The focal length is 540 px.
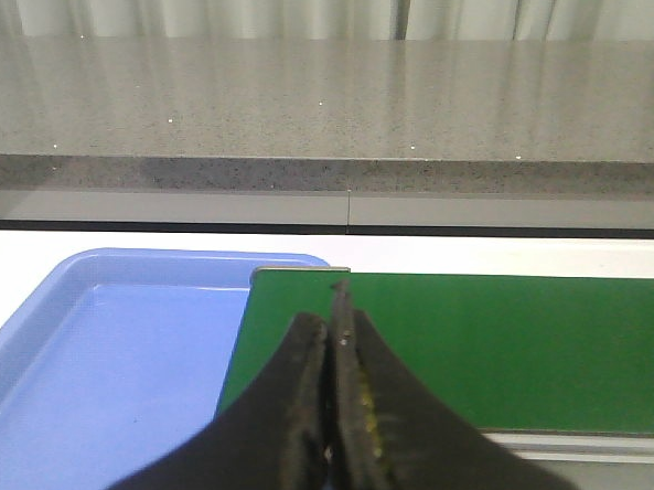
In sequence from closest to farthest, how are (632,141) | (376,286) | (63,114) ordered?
1. (376,286)
2. (632,141)
3. (63,114)

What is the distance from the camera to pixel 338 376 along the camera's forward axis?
0.309ft

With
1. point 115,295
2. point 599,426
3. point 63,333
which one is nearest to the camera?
point 599,426

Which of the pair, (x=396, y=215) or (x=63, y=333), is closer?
(x=63, y=333)

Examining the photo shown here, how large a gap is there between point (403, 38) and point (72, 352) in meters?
0.88

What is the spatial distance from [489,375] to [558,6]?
0.94m

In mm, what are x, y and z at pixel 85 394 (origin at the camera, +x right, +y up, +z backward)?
(-181, -111, -413)

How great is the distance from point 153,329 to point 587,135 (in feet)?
1.63

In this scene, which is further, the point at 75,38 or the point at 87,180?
the point at 75,38

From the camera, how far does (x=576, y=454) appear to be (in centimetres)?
31.2

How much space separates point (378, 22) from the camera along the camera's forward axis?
105.5cm

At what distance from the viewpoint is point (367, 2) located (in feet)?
3.42

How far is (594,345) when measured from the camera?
1.184 ft

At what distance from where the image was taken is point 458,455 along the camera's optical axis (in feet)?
0.21

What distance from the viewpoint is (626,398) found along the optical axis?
0.32 metres

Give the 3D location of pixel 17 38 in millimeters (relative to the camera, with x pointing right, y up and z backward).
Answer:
(-635, 424, -1102)

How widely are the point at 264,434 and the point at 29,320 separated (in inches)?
17.32

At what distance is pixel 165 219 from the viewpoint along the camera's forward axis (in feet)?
2.03

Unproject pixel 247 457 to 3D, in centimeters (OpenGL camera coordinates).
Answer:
(-0.9, -2.5, -6.5)

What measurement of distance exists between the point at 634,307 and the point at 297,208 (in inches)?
13.47

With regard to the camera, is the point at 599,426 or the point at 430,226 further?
the point at 430,226

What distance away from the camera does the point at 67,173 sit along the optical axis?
23.20 inches

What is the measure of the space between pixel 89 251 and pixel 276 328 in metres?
0.25
